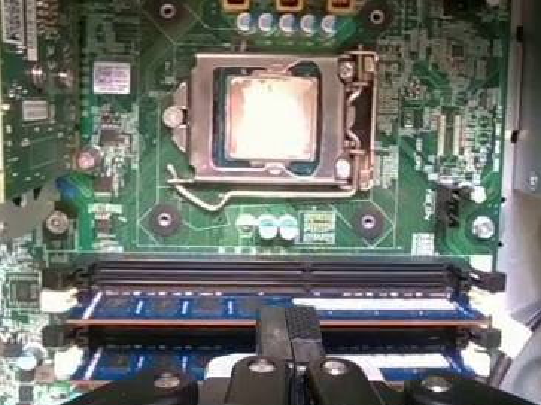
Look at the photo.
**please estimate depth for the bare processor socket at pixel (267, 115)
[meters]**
about 0.208 m

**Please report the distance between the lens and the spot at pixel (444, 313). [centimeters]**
about 20.5 cm

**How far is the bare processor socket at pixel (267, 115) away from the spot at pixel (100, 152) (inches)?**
about 2.4 in

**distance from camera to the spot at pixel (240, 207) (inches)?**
about 8.6 in

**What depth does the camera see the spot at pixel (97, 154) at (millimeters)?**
about 207 mm

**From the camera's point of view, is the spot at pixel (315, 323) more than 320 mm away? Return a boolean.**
false

